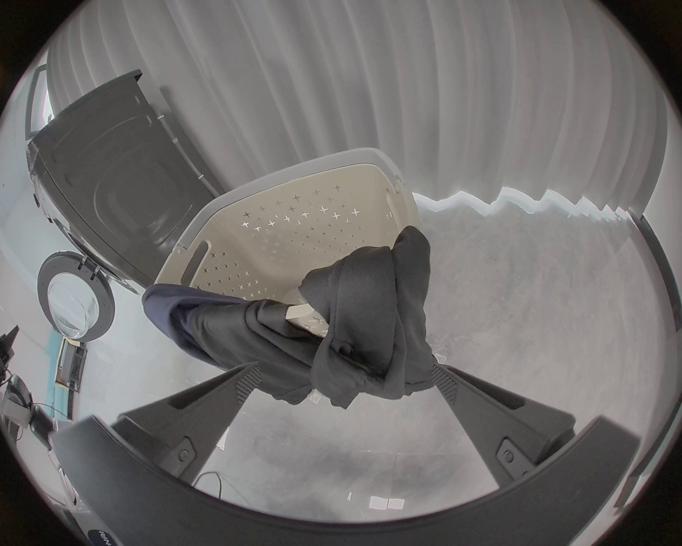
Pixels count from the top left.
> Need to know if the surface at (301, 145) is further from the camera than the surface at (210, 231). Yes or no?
Yes
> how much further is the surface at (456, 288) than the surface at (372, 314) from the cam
Approximately 33.5 cm
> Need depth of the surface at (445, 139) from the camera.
Approximately 44.2 cm
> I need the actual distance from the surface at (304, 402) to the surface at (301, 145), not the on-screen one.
Approximately 81.1 cm
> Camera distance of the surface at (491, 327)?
Approximately 36.2 cm
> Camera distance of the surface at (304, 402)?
Approximately 38.5 cm
